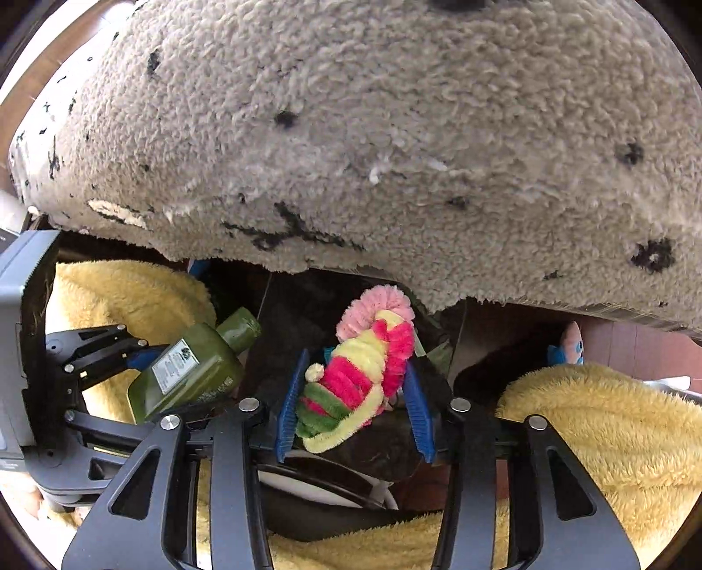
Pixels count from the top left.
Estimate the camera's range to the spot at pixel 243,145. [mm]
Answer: 85 mm
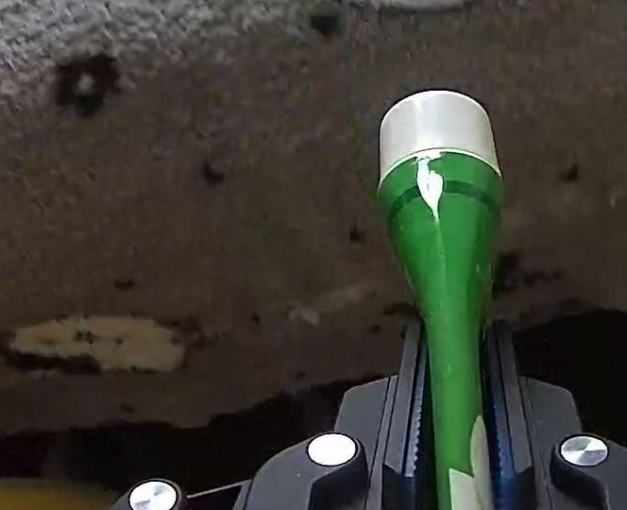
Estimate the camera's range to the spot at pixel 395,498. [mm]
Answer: 76 mm
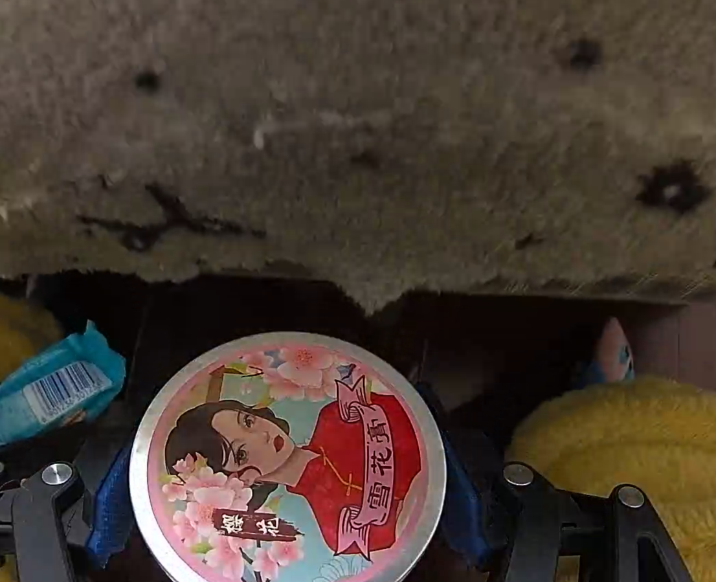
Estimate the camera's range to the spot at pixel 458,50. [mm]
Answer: 79 mm
